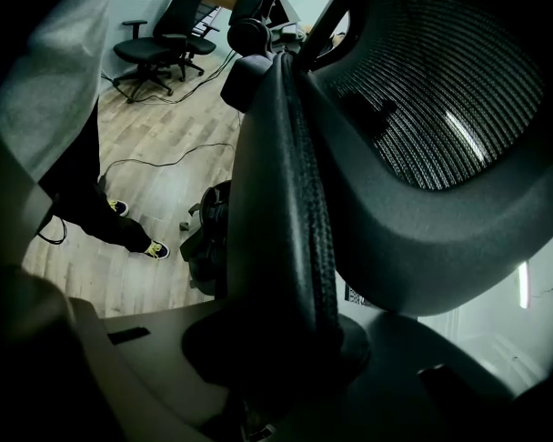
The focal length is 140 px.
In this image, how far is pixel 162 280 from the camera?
69.2 centimetres

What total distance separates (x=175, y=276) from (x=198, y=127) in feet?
4.370

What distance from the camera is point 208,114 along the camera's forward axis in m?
1.189

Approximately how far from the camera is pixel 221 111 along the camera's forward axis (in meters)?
1.312

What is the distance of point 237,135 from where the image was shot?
4.596ft

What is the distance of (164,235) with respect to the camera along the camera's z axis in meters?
0.773

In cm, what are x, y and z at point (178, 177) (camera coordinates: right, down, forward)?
(-75.8, -33.5, 90.9)

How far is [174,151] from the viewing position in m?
0.904

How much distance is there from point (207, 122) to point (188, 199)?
901 millimetres

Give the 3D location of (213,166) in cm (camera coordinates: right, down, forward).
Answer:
(-57.2, -48.9, 113.1)

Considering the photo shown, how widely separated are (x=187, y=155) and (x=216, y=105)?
88.7 centimetres

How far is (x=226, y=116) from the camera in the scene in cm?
135.3

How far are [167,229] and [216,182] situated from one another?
564 millimetres

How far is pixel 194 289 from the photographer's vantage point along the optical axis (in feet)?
2.676

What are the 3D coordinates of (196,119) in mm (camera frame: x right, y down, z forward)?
(-804, -1022, 1083)

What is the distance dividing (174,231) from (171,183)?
1.203 feet

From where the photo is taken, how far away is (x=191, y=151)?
101.0 centimetres
